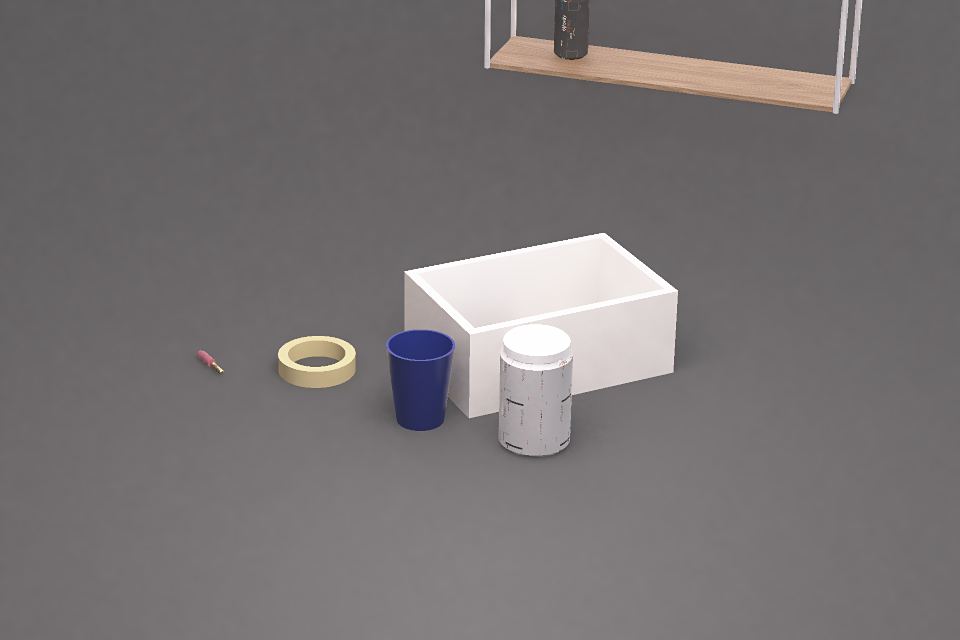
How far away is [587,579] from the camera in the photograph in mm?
2576

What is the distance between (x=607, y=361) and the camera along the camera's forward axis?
116.79 inches

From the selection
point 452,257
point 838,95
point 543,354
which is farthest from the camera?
point 838,95

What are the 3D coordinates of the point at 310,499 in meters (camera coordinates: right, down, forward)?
(-0.202, 0.214, 2.723)

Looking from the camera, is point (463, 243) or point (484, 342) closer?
point (484, 342)

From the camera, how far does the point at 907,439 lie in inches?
113.03

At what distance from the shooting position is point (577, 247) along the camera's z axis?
10.185 feet

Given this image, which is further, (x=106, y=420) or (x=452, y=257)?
(x=452, y=257)

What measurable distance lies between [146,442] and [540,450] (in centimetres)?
49.0

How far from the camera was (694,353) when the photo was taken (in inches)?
120.98

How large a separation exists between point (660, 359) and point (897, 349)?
1.112ft

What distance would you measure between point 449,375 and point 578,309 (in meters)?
0.193

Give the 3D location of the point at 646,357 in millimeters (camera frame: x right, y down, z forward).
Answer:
(218, 49, 2993)

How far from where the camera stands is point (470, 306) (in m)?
3.066

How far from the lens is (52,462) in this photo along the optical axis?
2.793 m

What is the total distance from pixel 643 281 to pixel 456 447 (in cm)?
37.3

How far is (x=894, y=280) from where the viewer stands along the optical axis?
328.4cm
